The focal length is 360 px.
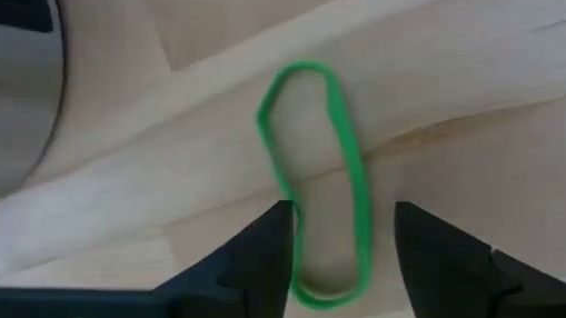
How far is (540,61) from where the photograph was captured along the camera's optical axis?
0.293 ft

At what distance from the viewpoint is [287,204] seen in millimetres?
104

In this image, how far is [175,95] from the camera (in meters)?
0.118

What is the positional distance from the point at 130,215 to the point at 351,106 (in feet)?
0.283

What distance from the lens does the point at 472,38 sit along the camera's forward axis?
9.3 cm

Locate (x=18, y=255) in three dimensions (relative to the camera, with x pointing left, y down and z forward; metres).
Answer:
(0.106, 0.038, 0.148)

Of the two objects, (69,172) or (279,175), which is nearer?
(279,175)

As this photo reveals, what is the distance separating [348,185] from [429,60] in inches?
1.66

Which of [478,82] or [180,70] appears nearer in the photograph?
[478,82]

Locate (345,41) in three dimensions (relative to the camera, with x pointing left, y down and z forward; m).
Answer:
(-0.018, -0.033, 0.101)

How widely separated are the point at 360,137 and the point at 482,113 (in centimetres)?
3.3

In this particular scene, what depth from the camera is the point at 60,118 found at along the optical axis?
0.131 metres

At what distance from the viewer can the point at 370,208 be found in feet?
0.354

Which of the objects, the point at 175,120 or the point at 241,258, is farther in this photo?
the point at 175,120

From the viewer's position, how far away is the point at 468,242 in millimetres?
74

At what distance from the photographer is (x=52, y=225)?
5.54 inches

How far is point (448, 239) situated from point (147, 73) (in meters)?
0.101
